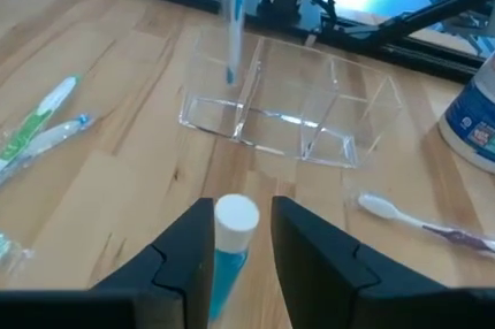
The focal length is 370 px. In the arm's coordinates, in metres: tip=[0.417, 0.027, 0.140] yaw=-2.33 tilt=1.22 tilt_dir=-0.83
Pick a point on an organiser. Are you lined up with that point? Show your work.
Organiser: pixel (292, 113)
Spot straight below the gripper: below the picture
Error right in the picture ≈ 0.104 m
Error up in the picture ≈ 0.259 m
Picture right, in the arm's axes = (cos(yaw), sin(yaw)) = (cos(-2.33), sin(-2.33)) = (-0.688, -0.725)
Picture up, in the arm's axes = (-sin(yaw), cos(yaw)) = (0.725, -0.688)
Move = error right × picture right + error up × picture up = 0.104 × (-0.688, -0.725) + 0.259 × (0.725, -0.688) = (0.116, -0.254) m
Target = tip + move = (0.417, 0.027) + (0.116, -0.254) = (0.533, -0.227) m
Length of the move = √(0.116² + (-0.254)²) = 0.279 m
Lined up (within 0.02 m)? 0.279 ≥ 0.02, so no
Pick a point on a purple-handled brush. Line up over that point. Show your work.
Purple-handled brush: pixel (457, 238)
Spot straight below the gripper: below the picture
Error right in the picture ≈ 0.225 m
Error up in the picture ≈ 0.113 m
Picture right, in the arm's axes = (cos(yaw), sin(yaw)) = (cos(-2.33), sin(-2.33)) = (-0.688, -0.725)
Picture up, in the arm's axes = (-sin(yaw), cos(yaw)) = (0.725, -0.688)
Move = error right × picture right + error up × picture up = 0.225 × (-0.688, -0.725) + 0.113 × (0.725, -0.688) = (-0.073, -0.241) m
Target = tip + move = (0.417, 0.027) + (-0.073, -0.241) = (0.344, -0.214) m
Length of the move = √((-0.073)² + (-0.241)²) = 0.252 m
Lined up already (within 0.02 m)? 0.252 ≥ 0.02, so no
